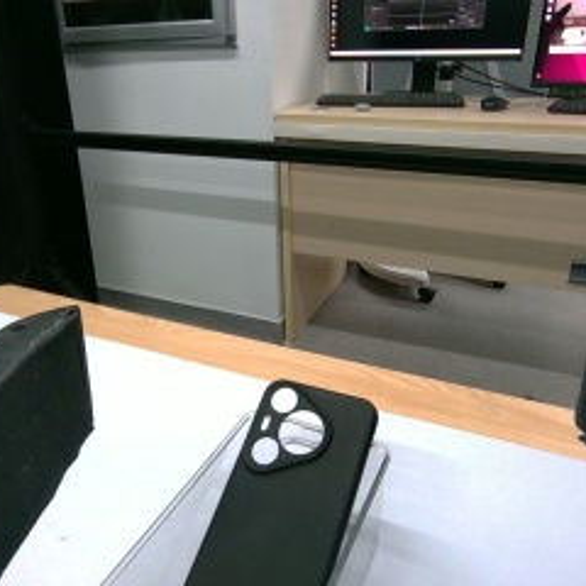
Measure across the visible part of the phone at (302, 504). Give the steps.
True size ~ 8.1 cm
Edge pixels: (230, 474), (356, 527)
Size in the image = sqrt((356 - 230)**2 + (527 - 474)**2) = 137 px
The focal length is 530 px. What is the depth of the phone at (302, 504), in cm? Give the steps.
Distance from the camera = focal length * true size / size in the image = 530 * 8.1 / 137 = 31.3 cm
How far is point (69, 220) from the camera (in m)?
1.636
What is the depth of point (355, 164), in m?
1.134
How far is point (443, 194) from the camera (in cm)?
141.5
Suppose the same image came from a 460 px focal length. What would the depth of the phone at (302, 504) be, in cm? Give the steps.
Distance from the camera = focal length * true size / size in the image = 460 * 8.1 / 137 = 27.2 cm
